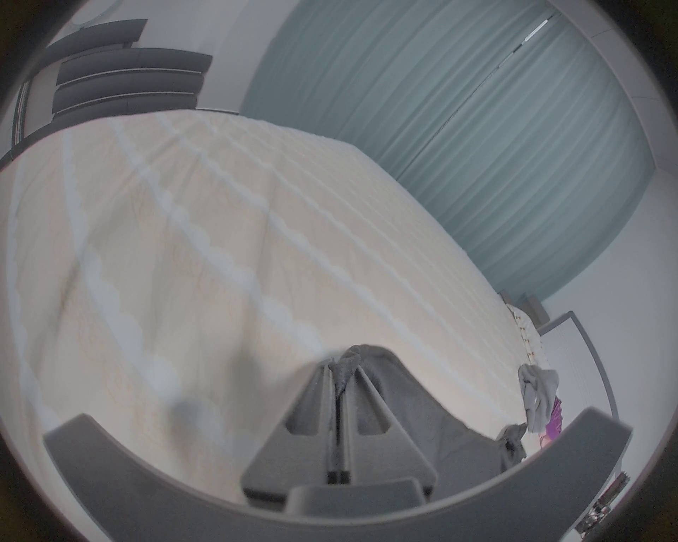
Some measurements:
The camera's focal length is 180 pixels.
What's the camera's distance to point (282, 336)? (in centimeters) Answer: 11.0
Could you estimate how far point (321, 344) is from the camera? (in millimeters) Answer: 122
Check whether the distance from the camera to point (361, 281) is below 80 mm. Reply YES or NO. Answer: NO.
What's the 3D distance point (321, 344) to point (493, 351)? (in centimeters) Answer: 45.2
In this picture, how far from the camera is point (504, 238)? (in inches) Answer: 41.4
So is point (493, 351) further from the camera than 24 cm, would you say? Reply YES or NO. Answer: YES.
